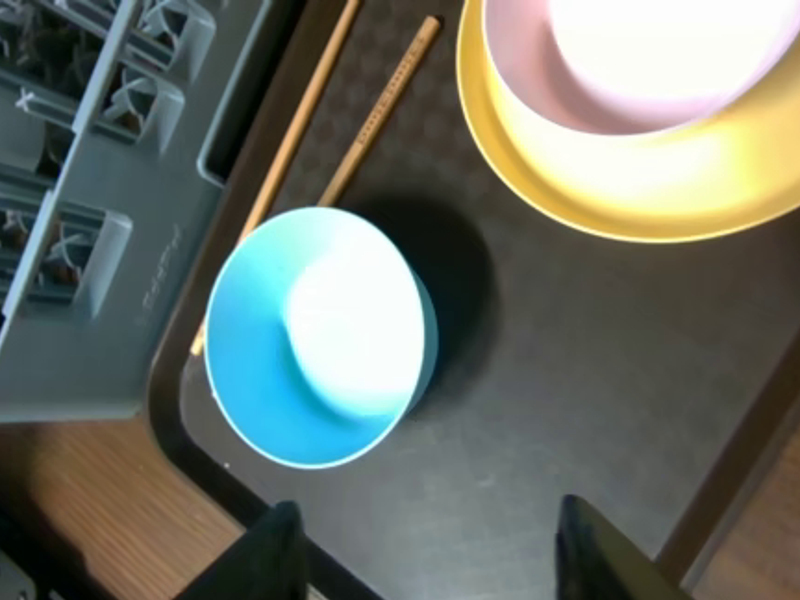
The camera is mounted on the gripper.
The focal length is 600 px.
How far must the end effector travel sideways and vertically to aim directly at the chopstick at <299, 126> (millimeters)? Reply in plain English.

The horizontal and vertical correction to target the chopstick at <299, 126> is 69 mm to the left and 36 mm up.

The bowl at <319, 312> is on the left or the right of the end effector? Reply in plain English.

To line up with the bowl at <319, 312>, the gripper must shift left.

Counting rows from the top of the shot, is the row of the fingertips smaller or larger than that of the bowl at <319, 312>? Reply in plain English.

The row number is larger for the fingertips.

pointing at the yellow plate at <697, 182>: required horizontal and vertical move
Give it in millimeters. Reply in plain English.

To center the yellow plate on the tool axis, the gripper moves 115 mm to the right and 24 mm up.

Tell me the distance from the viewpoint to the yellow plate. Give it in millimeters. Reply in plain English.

Seen from the camera, the yellow plate lies at a depth of 250 mm.

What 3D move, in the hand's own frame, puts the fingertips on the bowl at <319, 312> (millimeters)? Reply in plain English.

The hand-frame displacement from the fingertips to the bowl at <319, 312> is 54 mm to the left, 53 mm down and 224 mm forward.

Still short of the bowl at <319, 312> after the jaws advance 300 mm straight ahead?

no

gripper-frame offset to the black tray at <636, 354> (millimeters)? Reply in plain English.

The hand-frame displacement from the fingertips to the black tray at <636, 354> is 94 mm to the right, 48 mm down and 164 mm forward.

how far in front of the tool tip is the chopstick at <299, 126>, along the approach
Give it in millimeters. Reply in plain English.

The axial distance from the jaws to the chopstick at <299, 126> is 279 mm.

